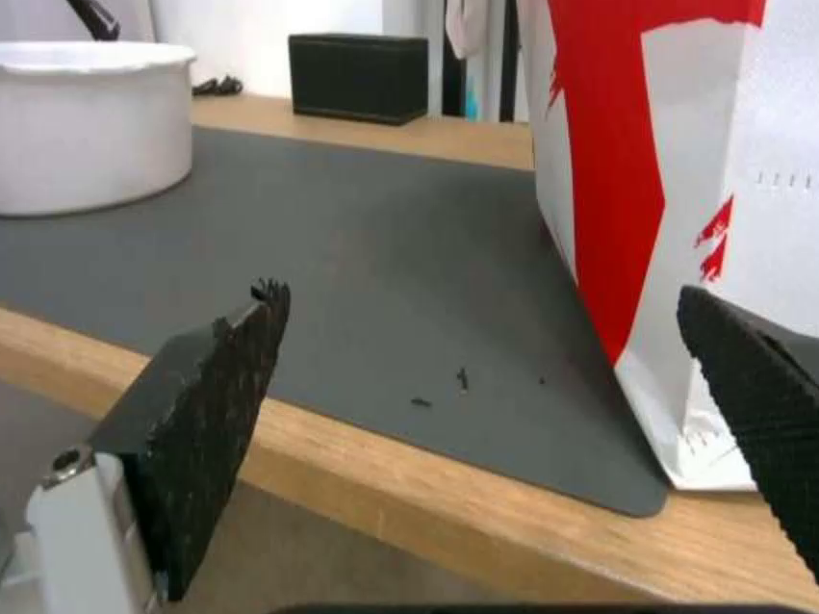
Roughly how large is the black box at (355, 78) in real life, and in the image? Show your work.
Physical size ≈ 22.6 cm
Edge pixels: (291, 75), (427, 82)
Size in pixels = sqrt((427 - 291)^2 + (82 - 75)^2) = 136 px
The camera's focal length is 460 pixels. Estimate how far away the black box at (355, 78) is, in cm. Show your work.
Depth = focal length * physical size / size in pixels = 460 * 22.6 / 136 = 76.4 cm
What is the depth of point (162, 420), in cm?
7.6
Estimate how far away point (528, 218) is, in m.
0.45
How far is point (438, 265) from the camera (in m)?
0.37
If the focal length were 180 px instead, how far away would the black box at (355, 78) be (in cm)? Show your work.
Depth = focal length * physical size / size in pixels = 180 * 22.6 / 136 = 29.9 cm
